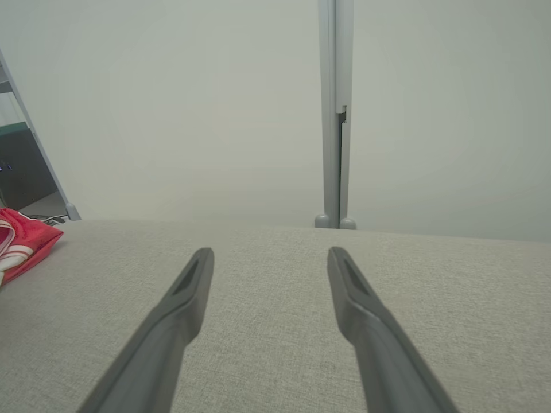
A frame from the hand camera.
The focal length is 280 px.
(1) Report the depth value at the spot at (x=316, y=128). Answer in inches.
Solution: The spot at (x=316, y=128) sits about 26.2in away.
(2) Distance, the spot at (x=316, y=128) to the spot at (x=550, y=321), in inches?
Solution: 20.9in or so.
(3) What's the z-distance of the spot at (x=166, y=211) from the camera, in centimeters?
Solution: It's 92.6cm away.
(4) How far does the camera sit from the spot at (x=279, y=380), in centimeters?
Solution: It's about 20.1cm away.
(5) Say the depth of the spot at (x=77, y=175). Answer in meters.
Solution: 0.985m or so.
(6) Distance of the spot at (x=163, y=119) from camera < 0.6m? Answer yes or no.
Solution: No.
